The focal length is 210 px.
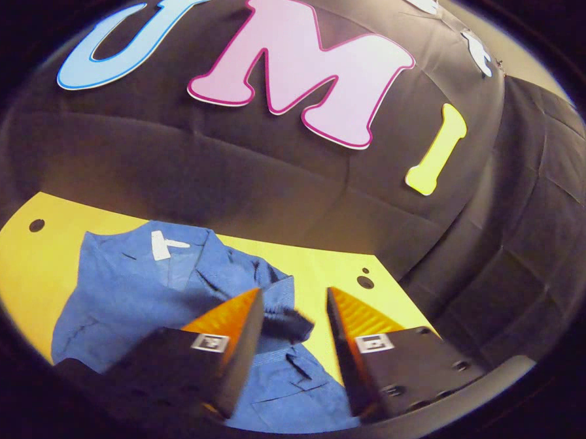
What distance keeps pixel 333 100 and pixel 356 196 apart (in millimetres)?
242

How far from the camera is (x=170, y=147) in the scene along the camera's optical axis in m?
0.306

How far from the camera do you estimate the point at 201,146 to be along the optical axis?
32.2 centimetres

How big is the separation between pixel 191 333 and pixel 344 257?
1.770ft

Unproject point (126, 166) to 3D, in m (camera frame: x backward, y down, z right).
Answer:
(-0.298, -0.116, -0.324)

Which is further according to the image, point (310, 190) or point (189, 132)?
point (310, 190)

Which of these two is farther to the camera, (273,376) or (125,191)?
(125,191)

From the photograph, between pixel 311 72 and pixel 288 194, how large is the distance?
27.0 centimetres

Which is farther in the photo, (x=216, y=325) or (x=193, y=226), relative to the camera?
(x=193, y=226)

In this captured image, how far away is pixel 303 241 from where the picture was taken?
0.523m

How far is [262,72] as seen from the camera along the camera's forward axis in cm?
25.5

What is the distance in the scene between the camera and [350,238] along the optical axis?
0.544 meters

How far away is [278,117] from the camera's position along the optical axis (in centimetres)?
31.6

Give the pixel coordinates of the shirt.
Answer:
(130, 292)

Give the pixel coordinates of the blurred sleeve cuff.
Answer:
[286, 325]

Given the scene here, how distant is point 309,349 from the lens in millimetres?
289

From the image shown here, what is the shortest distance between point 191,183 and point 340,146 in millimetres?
296

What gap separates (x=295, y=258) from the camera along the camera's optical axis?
50.4cm

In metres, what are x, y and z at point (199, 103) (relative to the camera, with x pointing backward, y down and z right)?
(-0.271, -0.219, -0.156)
